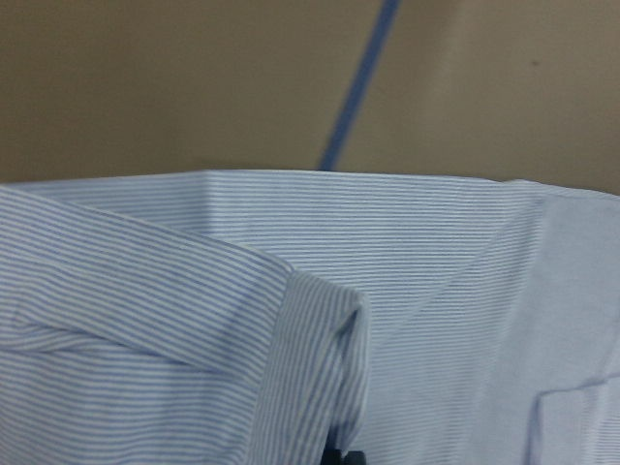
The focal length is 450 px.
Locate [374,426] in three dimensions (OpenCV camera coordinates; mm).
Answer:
(38, 115, 271)

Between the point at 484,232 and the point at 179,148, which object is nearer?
the point at 179,148

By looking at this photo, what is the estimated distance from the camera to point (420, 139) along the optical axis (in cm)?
28.3

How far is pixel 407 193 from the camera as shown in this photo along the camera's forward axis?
27.9 centimetres

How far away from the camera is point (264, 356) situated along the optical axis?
219 millimetres

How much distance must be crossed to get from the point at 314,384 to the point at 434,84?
8.22 inches

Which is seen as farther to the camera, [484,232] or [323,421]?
[484,232]

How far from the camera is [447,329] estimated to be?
290 mm

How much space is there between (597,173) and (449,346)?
7.21 inches

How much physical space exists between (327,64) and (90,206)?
149 millimetres

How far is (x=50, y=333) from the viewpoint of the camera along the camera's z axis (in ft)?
0.659

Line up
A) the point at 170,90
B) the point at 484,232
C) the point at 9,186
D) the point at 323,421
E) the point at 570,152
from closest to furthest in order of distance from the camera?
1. the point at 323,421
2. the point at 9,186
3. the point at 170,90
4. the point at 484,232
5. the point at 570,152

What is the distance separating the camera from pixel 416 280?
0.923 ft

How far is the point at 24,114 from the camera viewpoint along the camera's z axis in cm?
20.2

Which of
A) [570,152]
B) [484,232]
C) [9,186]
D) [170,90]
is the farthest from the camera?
[570,152]

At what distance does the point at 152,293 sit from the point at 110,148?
72 mm

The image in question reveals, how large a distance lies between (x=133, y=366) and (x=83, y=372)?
2.1cm

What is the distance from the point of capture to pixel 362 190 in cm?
26.7

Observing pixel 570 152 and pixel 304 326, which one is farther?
pixel 570 152

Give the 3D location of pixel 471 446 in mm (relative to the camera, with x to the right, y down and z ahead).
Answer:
(107, 140, 299)

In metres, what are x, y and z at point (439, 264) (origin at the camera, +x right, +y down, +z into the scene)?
(0.082, 0.019, 0.288)

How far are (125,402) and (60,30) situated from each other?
0.175 m

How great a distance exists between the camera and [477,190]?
11.79 inches
